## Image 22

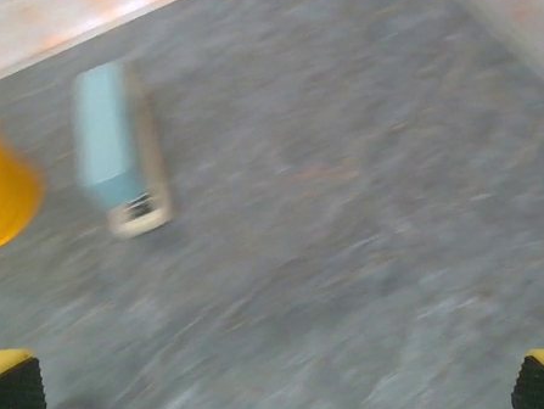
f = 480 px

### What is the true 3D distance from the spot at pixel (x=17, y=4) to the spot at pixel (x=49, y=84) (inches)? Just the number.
3.5

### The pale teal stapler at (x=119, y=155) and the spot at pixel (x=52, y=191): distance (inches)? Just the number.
4.5

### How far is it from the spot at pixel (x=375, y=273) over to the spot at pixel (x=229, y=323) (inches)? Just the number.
4.1

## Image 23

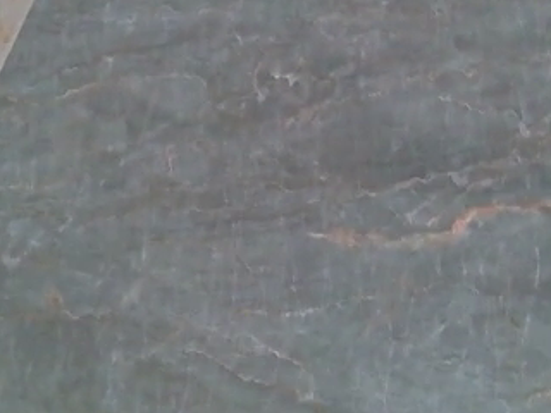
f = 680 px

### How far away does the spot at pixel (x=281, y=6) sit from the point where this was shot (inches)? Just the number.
19.7

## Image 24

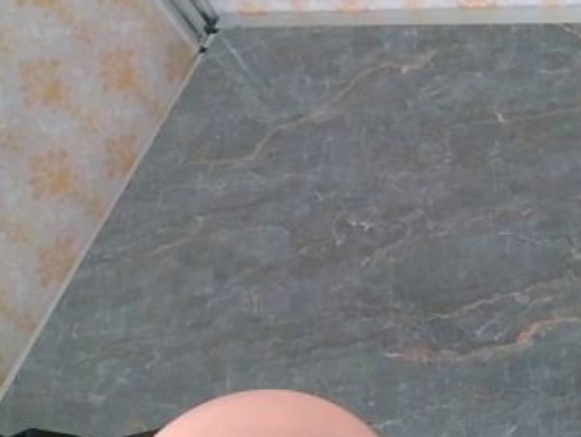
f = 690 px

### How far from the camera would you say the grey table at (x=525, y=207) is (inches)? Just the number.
19.3

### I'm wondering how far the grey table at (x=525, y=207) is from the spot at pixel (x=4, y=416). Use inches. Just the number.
19.4

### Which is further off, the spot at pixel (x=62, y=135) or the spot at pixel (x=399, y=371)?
spot at pixel (x=62, y=135)

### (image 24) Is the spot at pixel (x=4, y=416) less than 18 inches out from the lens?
no

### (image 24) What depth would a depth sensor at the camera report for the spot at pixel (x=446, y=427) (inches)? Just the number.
16.9

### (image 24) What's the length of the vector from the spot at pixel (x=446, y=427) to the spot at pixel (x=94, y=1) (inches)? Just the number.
23.1

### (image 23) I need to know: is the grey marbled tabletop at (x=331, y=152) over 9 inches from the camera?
yes

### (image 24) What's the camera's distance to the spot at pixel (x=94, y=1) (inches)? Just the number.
30.3

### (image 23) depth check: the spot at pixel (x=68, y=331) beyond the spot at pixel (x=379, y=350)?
yes

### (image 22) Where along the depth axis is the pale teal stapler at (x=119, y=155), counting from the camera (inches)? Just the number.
12.6

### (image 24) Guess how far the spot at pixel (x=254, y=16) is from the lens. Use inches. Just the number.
31.6

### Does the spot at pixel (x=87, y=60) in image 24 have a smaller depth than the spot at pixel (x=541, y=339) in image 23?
no

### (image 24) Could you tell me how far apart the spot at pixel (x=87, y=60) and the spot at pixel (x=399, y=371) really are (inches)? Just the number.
19.8

